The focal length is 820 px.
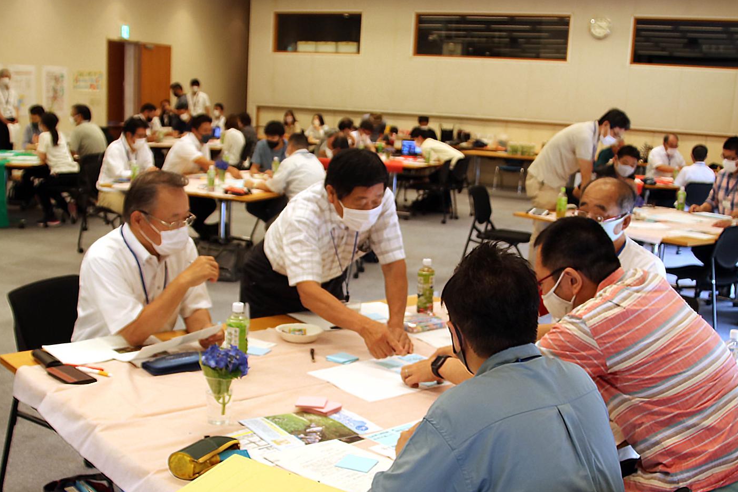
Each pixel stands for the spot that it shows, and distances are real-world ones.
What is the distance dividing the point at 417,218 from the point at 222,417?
9484mm

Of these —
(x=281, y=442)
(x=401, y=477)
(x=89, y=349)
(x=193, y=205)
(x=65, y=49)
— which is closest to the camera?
(x=401, y=477)

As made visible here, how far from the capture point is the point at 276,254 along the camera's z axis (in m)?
3.52

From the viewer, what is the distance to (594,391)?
5.61 ft

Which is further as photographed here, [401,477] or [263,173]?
[263,173]

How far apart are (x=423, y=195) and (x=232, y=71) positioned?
845 cm

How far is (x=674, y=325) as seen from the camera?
7.23 ft

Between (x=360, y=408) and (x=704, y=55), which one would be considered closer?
(x=360, y=408)

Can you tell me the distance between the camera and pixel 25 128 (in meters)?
12.8

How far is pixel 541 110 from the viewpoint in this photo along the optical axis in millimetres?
16013

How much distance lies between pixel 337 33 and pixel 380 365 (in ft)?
51.4

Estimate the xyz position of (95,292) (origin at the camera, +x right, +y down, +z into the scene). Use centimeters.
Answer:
(-97, 16, 286)

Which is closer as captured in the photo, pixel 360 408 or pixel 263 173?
pixel 360 408

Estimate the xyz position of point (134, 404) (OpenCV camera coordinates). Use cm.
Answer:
(-68, 46, 233)

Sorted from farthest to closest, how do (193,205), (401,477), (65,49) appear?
(65,49) → (193,205) → (401,477)

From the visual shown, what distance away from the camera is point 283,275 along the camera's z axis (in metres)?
3.57

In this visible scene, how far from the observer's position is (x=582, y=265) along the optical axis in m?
2.41

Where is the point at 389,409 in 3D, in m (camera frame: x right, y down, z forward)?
(0.06, 0.49, 2.45)

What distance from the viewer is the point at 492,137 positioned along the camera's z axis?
1644 centimetres

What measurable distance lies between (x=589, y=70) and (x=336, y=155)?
13337mm

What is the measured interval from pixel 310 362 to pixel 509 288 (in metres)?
1.32

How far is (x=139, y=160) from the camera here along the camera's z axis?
27.1ft

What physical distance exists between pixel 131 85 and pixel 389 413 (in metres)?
15.1
